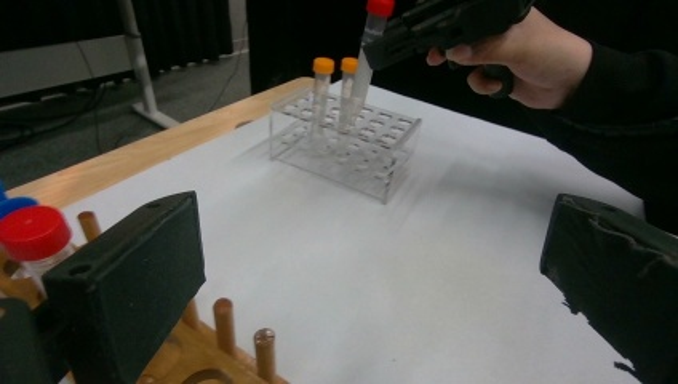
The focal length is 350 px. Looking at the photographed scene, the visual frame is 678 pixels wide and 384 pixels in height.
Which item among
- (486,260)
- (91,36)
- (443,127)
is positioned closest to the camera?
(486,260)

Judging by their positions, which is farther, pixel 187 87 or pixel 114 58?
pixel 187 87

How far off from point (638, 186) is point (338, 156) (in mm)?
308

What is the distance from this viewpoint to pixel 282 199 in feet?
1.209

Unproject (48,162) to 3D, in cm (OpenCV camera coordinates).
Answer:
(-117.5, -12.3, 139.3)

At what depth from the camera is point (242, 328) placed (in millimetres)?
248

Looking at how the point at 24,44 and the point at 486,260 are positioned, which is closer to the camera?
the point at 486,260

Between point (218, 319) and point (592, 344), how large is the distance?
0.909 ft

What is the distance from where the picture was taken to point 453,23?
261mm

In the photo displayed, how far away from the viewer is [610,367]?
0.827 ft

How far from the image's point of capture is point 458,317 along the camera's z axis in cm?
27.4

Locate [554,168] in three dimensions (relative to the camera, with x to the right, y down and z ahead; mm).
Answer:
(296, -33, 475)

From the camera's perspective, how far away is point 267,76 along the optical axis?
1576 millimetres

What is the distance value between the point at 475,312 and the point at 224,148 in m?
0.336

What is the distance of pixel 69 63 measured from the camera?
4.606ft

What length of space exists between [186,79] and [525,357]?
2398mm

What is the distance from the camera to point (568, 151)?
0.357 metres
